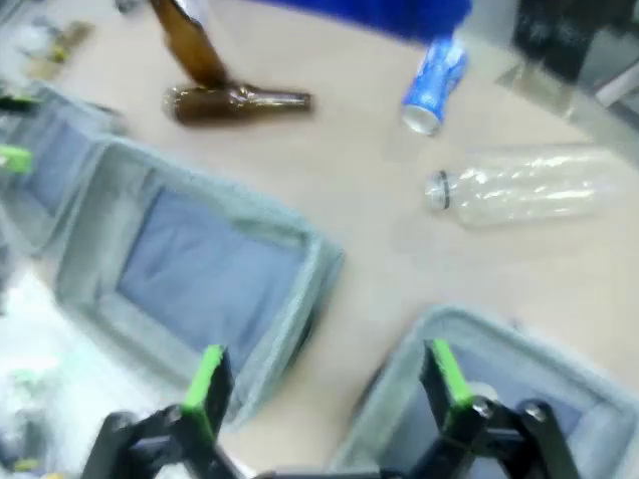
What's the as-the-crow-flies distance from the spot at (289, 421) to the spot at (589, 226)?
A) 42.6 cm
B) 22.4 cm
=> A
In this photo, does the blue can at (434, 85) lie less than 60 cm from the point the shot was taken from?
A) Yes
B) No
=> A
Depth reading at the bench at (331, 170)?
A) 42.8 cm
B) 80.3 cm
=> A
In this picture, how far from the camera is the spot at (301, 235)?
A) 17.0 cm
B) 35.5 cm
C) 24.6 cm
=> B
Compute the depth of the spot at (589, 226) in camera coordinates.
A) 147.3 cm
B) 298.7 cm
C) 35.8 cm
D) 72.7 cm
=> C
